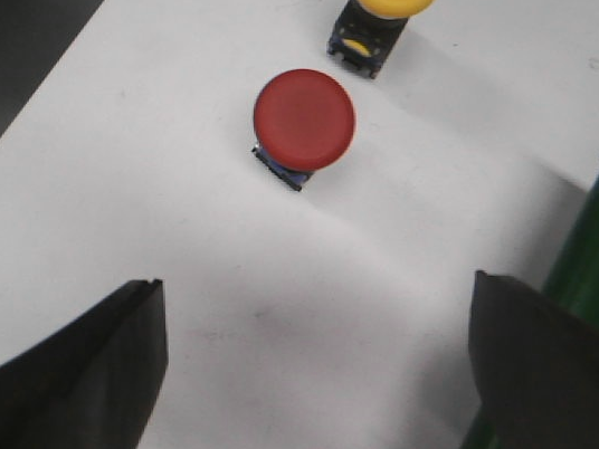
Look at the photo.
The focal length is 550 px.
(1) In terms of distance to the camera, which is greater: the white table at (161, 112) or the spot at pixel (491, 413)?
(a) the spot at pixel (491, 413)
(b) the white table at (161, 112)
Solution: b
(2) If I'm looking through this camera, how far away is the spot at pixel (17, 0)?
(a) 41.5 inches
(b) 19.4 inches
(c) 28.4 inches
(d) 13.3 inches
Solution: a
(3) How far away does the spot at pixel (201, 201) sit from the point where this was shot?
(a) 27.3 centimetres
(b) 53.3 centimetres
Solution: a
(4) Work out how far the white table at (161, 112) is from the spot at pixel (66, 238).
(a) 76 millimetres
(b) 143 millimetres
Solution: a
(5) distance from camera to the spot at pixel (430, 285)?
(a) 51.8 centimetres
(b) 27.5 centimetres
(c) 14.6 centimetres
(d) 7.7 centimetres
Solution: b
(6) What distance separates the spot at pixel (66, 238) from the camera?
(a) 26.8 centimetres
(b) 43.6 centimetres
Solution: a
